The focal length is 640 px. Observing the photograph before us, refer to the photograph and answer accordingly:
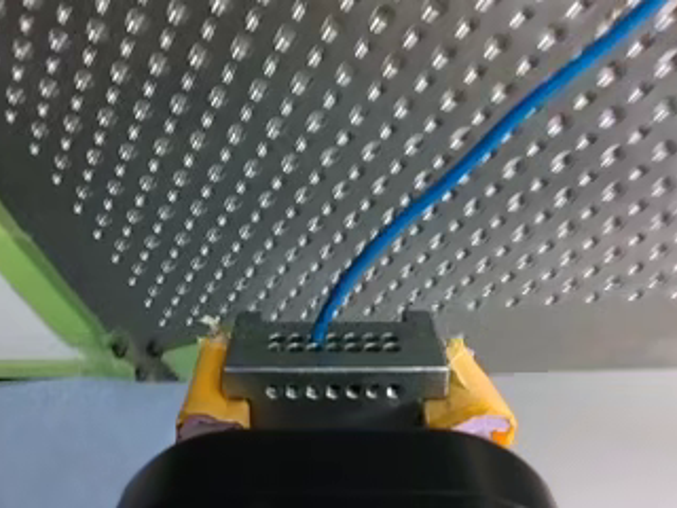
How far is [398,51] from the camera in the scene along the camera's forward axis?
261 mm

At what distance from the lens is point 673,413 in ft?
1.409

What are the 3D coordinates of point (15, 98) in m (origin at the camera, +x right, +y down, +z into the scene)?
(-0.157, -0.076, 0.310)

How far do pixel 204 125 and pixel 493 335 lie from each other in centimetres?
20.2

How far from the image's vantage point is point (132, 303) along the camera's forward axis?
41.4cm

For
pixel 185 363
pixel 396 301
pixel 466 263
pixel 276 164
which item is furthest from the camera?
pixel 185 363

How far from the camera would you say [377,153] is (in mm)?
297

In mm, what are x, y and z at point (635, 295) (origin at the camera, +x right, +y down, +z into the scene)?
(154, 22, 336)

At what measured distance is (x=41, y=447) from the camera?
1.834 ft

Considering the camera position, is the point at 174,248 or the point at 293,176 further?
the point at 174,248

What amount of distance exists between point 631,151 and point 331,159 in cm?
13.1

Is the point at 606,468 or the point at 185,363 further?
the point at 606,468

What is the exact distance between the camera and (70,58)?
0.288 meters

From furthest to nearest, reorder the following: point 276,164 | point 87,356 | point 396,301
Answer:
point 87,356 → point 396,301 → point 276,164

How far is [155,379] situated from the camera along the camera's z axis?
47.7cm

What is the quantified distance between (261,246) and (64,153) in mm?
113

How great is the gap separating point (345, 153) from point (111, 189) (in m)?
0.134

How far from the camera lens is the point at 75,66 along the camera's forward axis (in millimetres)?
291

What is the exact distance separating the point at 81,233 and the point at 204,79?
144 millimetres

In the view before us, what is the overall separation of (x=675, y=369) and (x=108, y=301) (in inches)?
14.27

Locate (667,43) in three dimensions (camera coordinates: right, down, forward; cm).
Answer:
(12.1, -7.8, 24.1)

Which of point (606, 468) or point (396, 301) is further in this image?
point (606, 468)

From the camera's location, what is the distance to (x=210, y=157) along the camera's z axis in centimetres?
31.5
